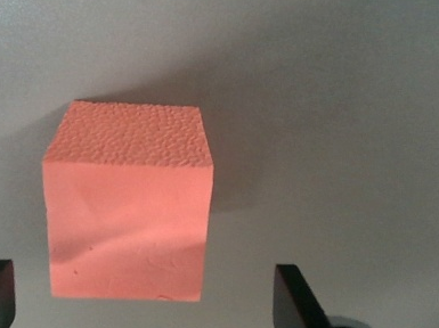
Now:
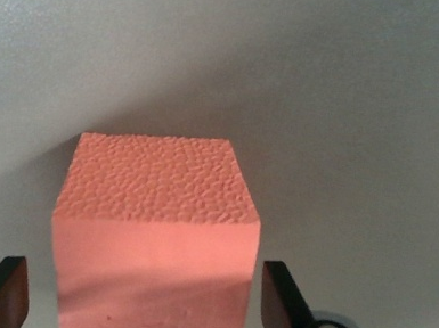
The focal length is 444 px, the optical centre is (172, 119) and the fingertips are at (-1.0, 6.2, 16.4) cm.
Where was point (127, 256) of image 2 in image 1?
[103, 194]
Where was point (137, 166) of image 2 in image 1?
[116, 126]
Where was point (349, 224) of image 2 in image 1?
[307, 184]
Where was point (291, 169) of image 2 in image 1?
[254, 133]
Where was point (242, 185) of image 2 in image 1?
[203, 140]
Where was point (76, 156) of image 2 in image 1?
[65, 118]
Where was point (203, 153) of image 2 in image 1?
[174, 116]
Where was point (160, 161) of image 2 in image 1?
[136, 122]
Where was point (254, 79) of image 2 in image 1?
[235, 58]
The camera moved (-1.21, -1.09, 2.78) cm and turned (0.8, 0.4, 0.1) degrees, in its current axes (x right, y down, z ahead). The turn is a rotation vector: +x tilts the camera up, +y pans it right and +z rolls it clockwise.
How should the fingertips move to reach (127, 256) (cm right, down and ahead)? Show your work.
Same point in image 1: (103, 194)
Lens distortion: small
Corrected for the turn = (103, 194) rotated by (-0.8, -0.4, -0.1) degrees = (100, 201)
Disparity in y = 201 - 256 = -55 px
Pixels from centre = 201 - 119 = 82 px
Depth = (focal length × move down - pixels from centre × move ahead) / disparity = (444 × (-1.09) - 82 × 2.78) / (-55) = (-483.96 - 227.96) / (-55) = -711.92 / (-55) = 12.9 cm
Right of the camera = (x - centre x) × depth / focal length = (127 - 172) × 12.9 / 444 = -1.3 cm
Down from the camera = (y - centre y) × depth / focal length = (256 - 119) × 12.9 / 444 = 4.0 cm
From the fingertips = (right, down, depth) - fingertips = (-1.3, 4.0, 12.9) - (-1.0, 6.2, 16.4) = (-0.3, -2.2, -3.5) cm
Between the fingers? no
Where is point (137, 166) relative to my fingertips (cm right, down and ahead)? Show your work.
Same point in image 1: (116, 126)
Lens distortion: small
Corrected for the turn = (116, 126) rotated by (-0.8, -0.4, -0.1) degrees = (113, 132)
Disparity in y = 132 - 166 = -34 px
Pixels from centre = 132 - 119 = 13 px
Depth = (focal length × move down - pixels from centre × move ahead) / disparity = (444 × (-1.09) - 13 × 2.78) / (-34) = (-483.96 - 36.14) / (-34) = -520.1 / (-34) = 15.3 cm
Right of the camera = (x - centre x) × depth / focal length = (137 - 172) × 15.3 / 444 = -1.2 cm
Down from the camera = (y - centre y) × depth / focal length = (166 - 119) × 15.3 / 444 = 1.6 cm
From the fingertips = (right, down, depth) - fingertips = (-1.2, 1.6, 15.3) - (-1.0, 6.2, 16.4) = (-0.2, -4.6, -1.1) cm
Between the fingers? no
